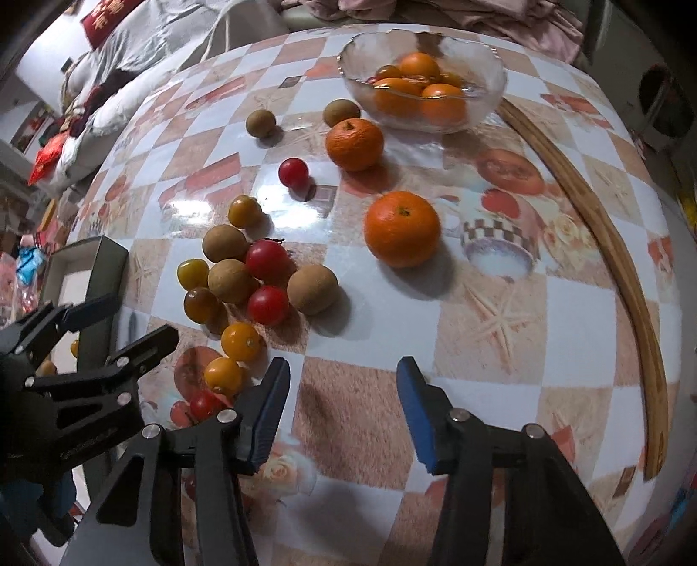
Tell me the distance between the camera and point (228, 190).
around 0.180 m

How long would a straight line from point (197, 338) to point (348, 200) be?
around 0.130 m

depth from camera for point (197, 338)
around 0.154 m

Compared with point (377, 363), is point (319, 142) closer to the camera? Write 1 for yes and 0 for no.
0

I'd like to know how much farther point (348, 200) is than point (372, 357) from where the camera is.
around 0.025 m

What's the z-distance of point (278, 445) from the camera?
around 0.129 m

